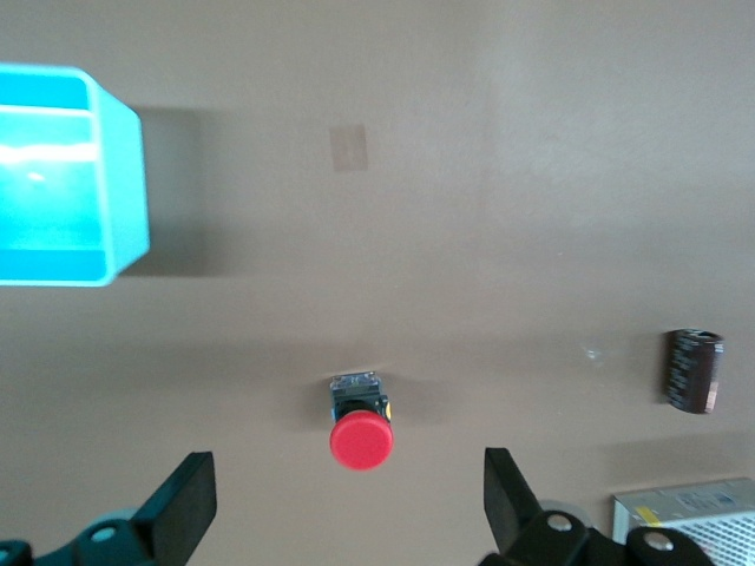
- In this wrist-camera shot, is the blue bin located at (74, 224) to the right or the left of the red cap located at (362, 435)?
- left
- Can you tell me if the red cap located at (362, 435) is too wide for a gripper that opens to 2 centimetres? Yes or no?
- yes
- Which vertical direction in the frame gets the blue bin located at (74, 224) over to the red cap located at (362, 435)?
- down
